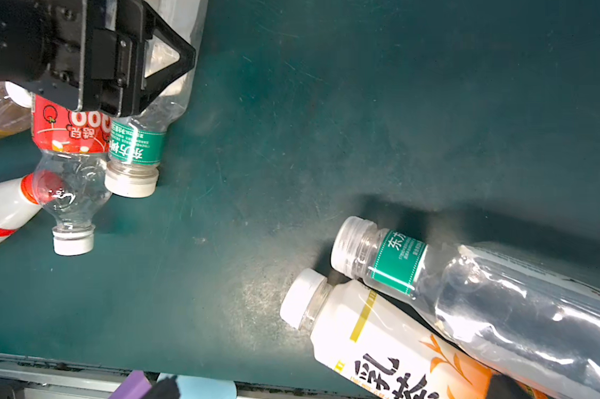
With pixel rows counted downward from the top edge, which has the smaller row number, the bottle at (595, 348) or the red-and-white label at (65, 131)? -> The red-and-white label
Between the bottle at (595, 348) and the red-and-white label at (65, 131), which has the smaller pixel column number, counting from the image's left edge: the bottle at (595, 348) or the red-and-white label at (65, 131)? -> The red-and-white label
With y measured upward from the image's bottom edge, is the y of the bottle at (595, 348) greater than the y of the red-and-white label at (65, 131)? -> No
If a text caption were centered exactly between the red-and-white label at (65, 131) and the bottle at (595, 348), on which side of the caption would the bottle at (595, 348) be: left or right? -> Right
